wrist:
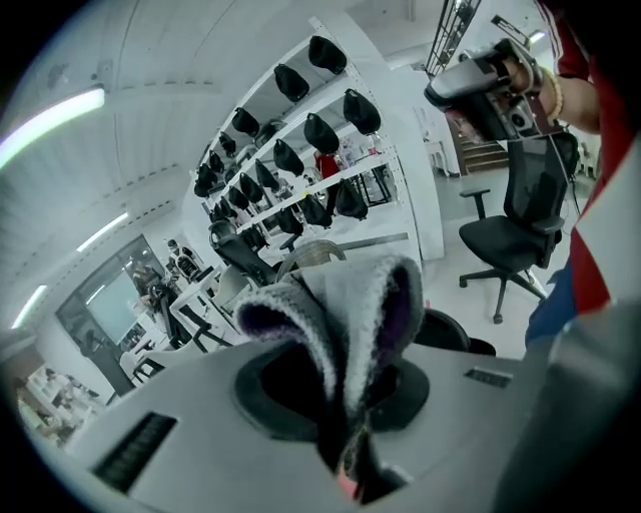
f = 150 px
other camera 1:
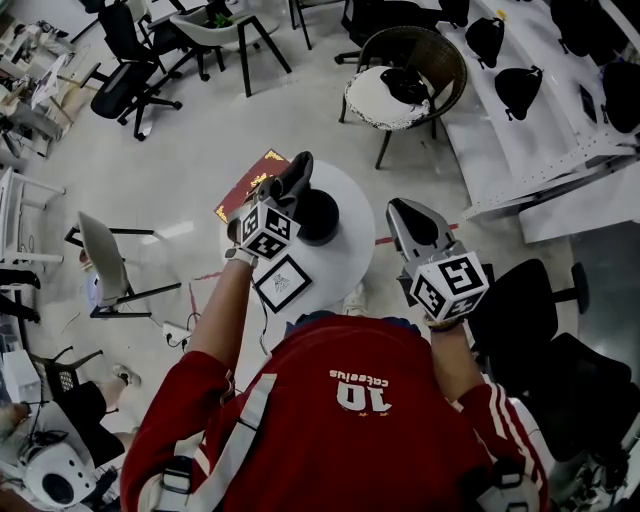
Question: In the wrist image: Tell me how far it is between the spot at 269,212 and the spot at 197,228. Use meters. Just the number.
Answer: 3.86

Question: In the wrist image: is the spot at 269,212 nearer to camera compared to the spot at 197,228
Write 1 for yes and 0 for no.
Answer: 1

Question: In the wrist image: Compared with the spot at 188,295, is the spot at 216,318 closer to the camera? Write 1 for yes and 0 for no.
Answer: 0

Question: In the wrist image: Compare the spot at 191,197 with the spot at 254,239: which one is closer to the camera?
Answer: spot at 254,239

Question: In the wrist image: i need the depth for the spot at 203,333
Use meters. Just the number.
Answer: 0.82

